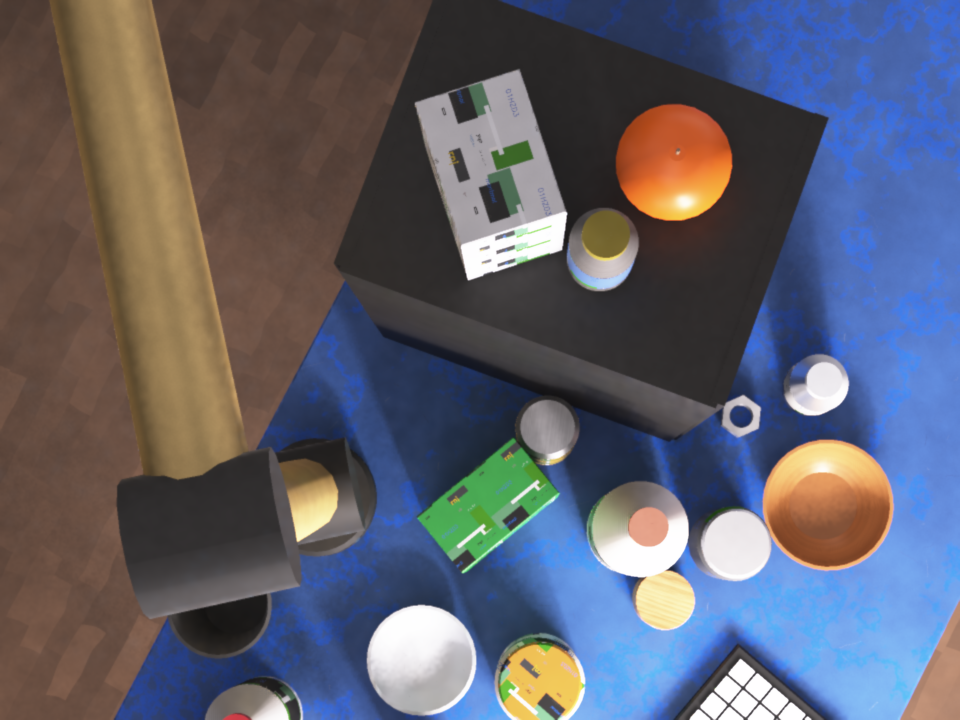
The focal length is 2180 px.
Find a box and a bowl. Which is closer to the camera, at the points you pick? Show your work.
Box: at (493, 174), depth ~ 131.6 cm
Bowl: at (828, 505), depth ~ 192.6 cm
Depths: 131.6 < 192.6
Closer to the camera: box
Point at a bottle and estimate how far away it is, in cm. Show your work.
Location: (602, 249)
Opposite edges: (569, 238), (633, 260)
Size in the image = sqrt((633 - 569)**2 + (260 - 238)**2) = 68 px
Real size ~ 4.3 cm
Depth = focal length * real size / size in the image = 2180 * 4.3 / 68 = 137.9 cm
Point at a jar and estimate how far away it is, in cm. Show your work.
Location: (730, 543)
Opposite edges: (730, 507), (730, 580)
Size in the image = 580 - 507 = 73 px
Real size ~ 6.0 cm
Depth = focal length * real size / size in the image = 2180 * 6.0 / 73 = 179.2 cm
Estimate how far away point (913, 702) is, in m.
2.717
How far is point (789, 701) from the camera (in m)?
1.903
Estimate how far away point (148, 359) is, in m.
1.217
